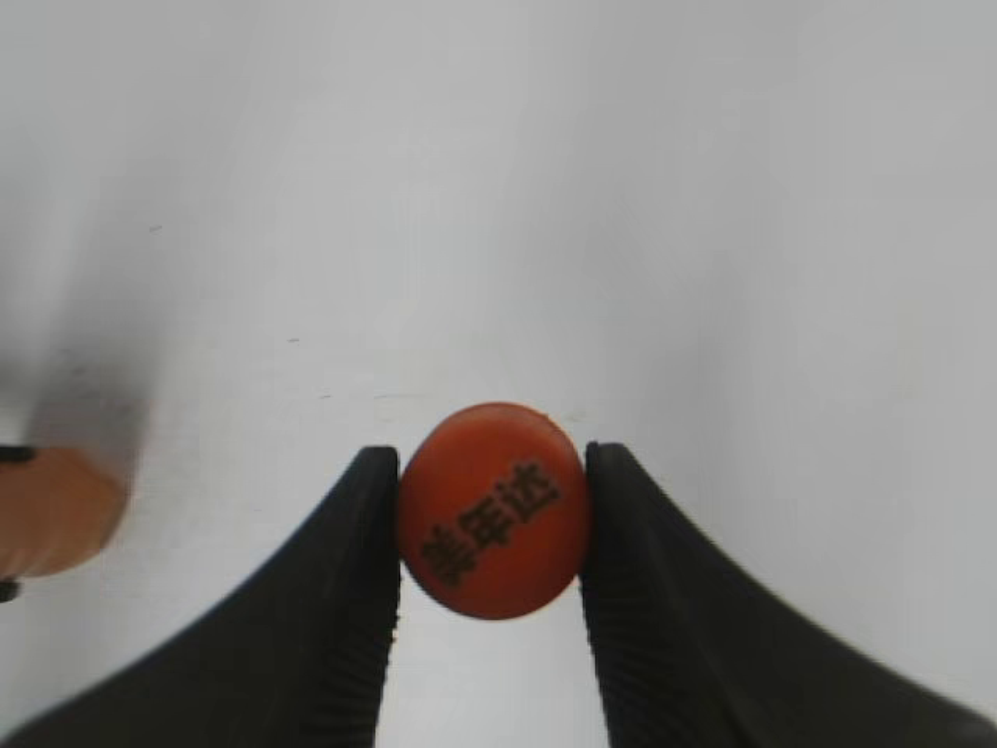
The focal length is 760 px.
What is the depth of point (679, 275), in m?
0.385
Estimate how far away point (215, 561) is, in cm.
37.4
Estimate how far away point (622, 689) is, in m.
0.093
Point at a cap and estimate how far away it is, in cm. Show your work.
Pixel: (494, 508)
Endpoints: (493, 402), (493, 619)
Size in the image = 619 − 402 = 217 px
Actual size ≈ 3.2 cm
Depth = focal length × actual size ÷ size in the image = 760 × 3.2 ÷ 217 = 11.2 cm
